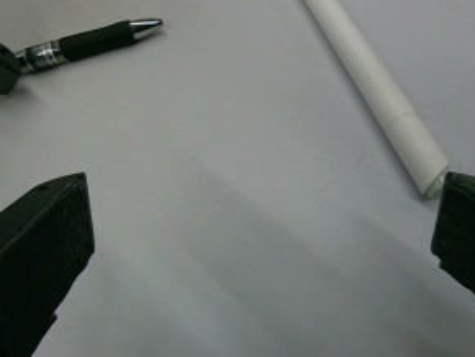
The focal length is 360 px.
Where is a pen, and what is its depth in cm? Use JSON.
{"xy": [77, 46], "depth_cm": 18.0}
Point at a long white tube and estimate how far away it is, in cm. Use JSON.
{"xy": [421, 154], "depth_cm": 12.1}
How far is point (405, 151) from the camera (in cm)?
12.5
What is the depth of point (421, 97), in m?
0.145
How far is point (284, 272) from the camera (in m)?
0.120
